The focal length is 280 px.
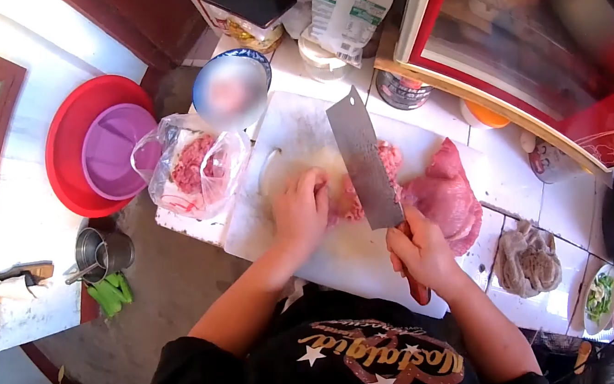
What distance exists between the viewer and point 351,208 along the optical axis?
43.5 centimetres

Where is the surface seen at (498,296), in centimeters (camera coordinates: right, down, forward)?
(36.4, 18.5, 41.7)

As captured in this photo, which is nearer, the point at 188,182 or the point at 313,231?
the point at 313,231

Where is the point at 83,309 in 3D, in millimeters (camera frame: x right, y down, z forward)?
(-1517, 743, 1341)

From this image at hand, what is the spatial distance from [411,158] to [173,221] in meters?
0.446

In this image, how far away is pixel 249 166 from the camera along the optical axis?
47.3cm

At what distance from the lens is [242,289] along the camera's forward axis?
1.198 feet

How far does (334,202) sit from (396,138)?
0.157m

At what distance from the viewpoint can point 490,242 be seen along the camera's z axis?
432 mm

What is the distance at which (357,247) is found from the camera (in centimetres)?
43.1

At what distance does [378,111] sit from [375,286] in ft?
0.987

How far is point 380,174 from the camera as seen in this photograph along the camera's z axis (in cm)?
35.2

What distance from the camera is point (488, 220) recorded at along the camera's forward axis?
43.8cm

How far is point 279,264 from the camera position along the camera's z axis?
37.9cm

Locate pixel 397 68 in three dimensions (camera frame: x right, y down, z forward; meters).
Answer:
(0.121, -0.169, 0.342)

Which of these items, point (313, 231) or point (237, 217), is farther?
point (237, 217)

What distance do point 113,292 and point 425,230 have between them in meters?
1.714

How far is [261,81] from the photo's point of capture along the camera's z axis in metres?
0.476

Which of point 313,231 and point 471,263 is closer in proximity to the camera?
point 313,231

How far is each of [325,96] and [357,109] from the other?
0.508 feet

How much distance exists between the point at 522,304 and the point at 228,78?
0.714 m
